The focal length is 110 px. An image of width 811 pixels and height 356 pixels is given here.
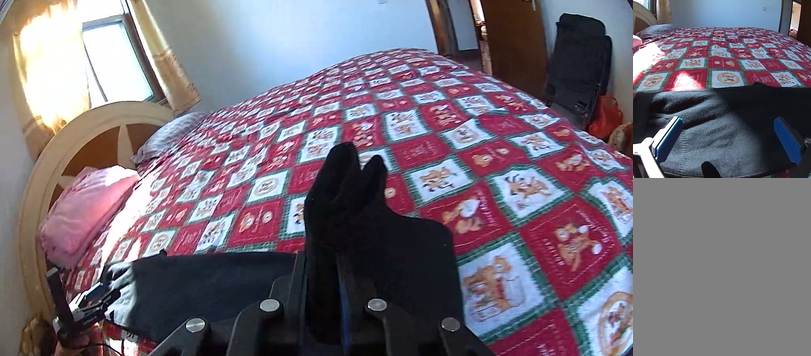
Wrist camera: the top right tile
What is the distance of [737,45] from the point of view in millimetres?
541

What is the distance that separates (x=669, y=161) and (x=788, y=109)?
0.686 ft

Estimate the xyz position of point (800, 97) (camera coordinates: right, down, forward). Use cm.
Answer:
(17.1, 2.0, 19.3)

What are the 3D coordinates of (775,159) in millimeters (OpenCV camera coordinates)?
(72, 97, 114)

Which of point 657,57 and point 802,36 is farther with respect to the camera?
point 802,36

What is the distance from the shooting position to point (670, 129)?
0.274ft

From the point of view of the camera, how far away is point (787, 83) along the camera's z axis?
0.858ft

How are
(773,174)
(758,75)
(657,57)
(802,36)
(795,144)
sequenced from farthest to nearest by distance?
(802,36), (657,57), (758,75), (773,174), (795,144)

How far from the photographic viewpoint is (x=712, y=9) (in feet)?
5.957

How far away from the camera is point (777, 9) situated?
70.98 inches

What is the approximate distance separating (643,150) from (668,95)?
12.6 cm

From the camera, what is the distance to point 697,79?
252mm

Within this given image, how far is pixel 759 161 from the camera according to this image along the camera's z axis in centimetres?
11.3

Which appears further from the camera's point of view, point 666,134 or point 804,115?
point 804,115

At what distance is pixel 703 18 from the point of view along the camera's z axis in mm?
1916

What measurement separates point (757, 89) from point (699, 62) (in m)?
0.206

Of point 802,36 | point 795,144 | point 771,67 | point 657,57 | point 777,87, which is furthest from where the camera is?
point 802,36

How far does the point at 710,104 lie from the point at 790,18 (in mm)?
4949

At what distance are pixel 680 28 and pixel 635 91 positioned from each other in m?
1.337

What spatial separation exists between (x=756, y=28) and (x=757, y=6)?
112.9cm

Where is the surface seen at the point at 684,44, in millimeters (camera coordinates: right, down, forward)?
(-195, -227, 515)

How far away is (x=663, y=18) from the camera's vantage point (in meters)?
1.300

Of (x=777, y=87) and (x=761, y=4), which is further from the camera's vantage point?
(x=761, y=4)
